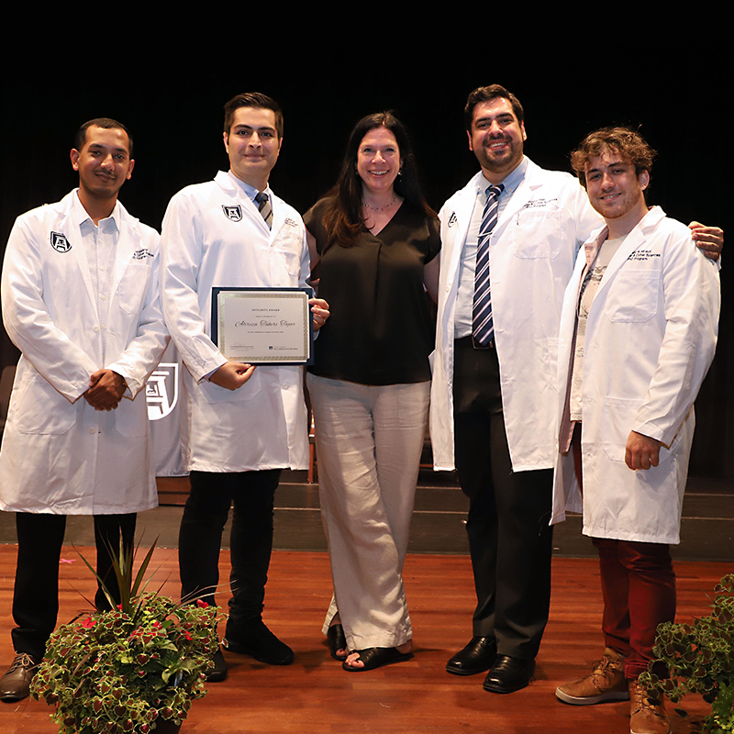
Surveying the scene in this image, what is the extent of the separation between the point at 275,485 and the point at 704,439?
586 centimetres

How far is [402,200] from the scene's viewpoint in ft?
8.25

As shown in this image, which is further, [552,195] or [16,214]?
[16,214]

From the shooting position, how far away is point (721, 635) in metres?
1.80

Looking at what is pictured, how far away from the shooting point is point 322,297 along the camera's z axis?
95.9 inches

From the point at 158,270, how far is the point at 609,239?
136 centimetres

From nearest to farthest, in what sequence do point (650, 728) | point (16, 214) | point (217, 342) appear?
1. point (650, 728)
2. point (217, 342)
3. point (16, 214)

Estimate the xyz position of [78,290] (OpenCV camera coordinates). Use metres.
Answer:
(-0.84, -0.22, 2.22)

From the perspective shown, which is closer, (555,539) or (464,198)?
(464,198)

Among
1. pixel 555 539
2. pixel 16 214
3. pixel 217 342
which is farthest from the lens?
pixel 16 214

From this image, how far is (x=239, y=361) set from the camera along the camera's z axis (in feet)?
7.47

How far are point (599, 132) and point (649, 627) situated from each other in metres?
1.35

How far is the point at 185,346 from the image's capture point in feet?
7.30

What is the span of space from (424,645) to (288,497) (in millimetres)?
2975

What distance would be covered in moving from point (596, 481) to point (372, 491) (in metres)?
0.71

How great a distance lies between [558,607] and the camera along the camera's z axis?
120 inches

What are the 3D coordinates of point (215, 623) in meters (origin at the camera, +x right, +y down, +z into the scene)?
(-0.35, 0.59, 1.75)

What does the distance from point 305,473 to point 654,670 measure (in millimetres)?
4879

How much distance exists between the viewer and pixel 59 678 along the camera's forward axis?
1619 mm

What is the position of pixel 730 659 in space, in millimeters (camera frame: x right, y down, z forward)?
(839, 674, 1747)

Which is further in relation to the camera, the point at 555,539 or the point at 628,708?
the point at 555,539

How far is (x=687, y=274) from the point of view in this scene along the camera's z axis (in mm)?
1980

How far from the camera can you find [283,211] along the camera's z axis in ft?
8.06
